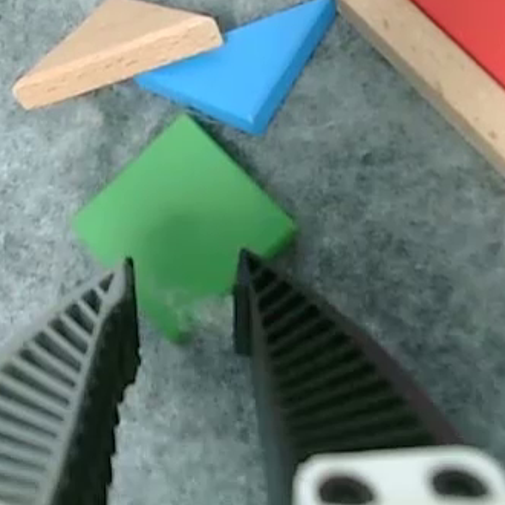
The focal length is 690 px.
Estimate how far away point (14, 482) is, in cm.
8.1
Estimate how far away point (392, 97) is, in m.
0.135
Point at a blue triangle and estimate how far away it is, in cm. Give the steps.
Location: (245, 69)
Endpoints: (229, 30), (272, 118)
Size in the image = sqrt((272 - 229)**2 + (118 - 30)**2) = 98 px
Actual size ~ 2.0 cm
Depth = focal length * actual size / size in the image = 690 * 2.0 / 98 = 14.1 cm
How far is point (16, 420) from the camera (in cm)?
9.1
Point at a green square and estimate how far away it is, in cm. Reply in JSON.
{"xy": [184, 219], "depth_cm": 13.5}
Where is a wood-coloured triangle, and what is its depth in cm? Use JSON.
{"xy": [118, 48], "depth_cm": 13.6}
